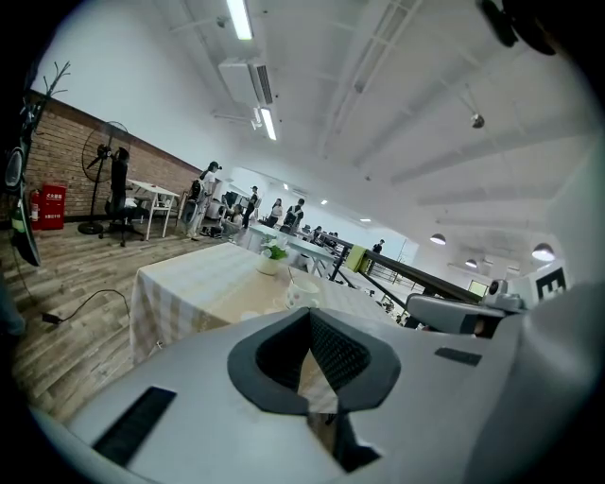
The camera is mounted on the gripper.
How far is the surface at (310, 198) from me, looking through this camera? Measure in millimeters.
approximately 4302 mm
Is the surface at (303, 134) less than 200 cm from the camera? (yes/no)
no
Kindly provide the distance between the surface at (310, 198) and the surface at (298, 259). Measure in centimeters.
approximately 203 cm
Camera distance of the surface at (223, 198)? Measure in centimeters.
approximately 386 cm
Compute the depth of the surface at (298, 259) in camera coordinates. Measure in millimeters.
approximately 3283 mm
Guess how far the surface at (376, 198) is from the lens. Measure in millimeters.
approximately 3847 mm
